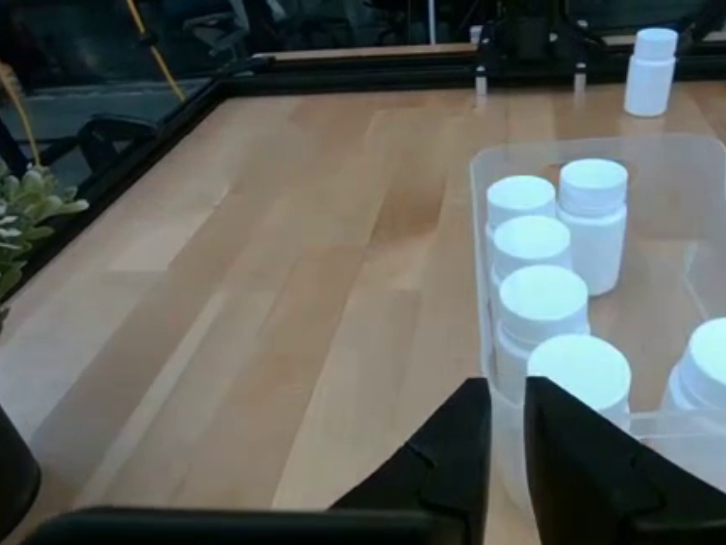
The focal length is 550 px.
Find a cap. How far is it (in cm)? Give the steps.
Pixel: (522, 194)
Edge pixels: (488, 203), (555, 191)
Size in the image = √((555 − 488)² + (203 − 191)²) = 68 px
Real size ≈ 3.6 cm
Distance = focal length × real size / size in the image = 550 × 3.6 / 68 = 29.1 cm
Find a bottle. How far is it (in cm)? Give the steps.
Pixel: (652, 61)
Edge pixels: (628, 69), (672, 75)
Size in the image = √((672 − 628)² + (75 − 69)²) = 44 px
Real size ≈ 4.0 cm
Distance = focal length × real size / size in the image = 550 × 4.0 / 44 = 50.0 cm
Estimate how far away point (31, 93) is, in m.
3.353
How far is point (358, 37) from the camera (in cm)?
311.1
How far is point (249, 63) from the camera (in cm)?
69.9
